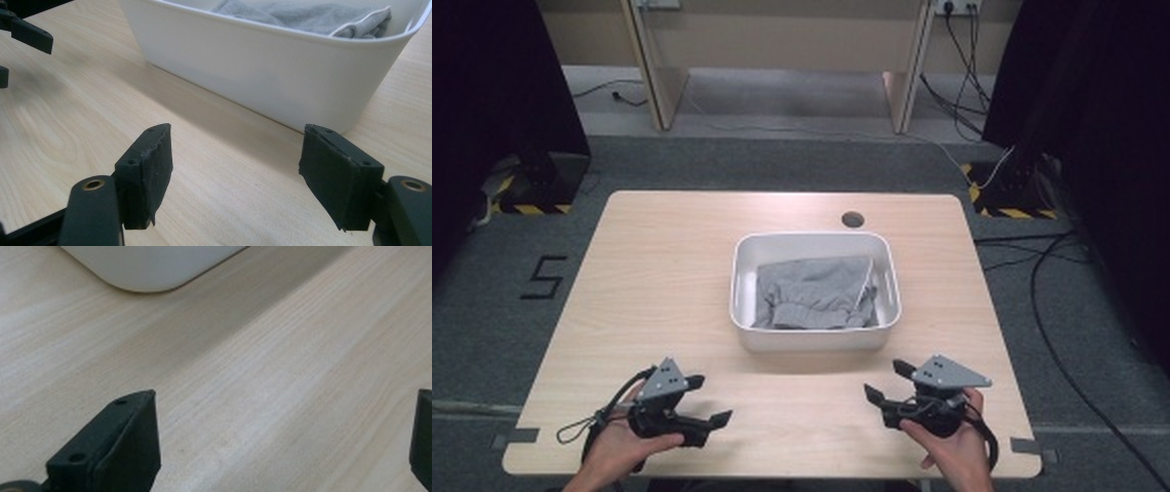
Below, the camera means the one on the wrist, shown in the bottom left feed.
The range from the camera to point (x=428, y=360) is 17.8 centimetres.
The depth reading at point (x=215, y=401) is 15.6 centimetres.
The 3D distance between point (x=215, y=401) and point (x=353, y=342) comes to 8.3 centimetres.
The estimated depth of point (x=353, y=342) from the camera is 18.2 centimetres.
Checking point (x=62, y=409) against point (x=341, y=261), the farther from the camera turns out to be point (x=341, y=261).
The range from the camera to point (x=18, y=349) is 16.7 centimetres.
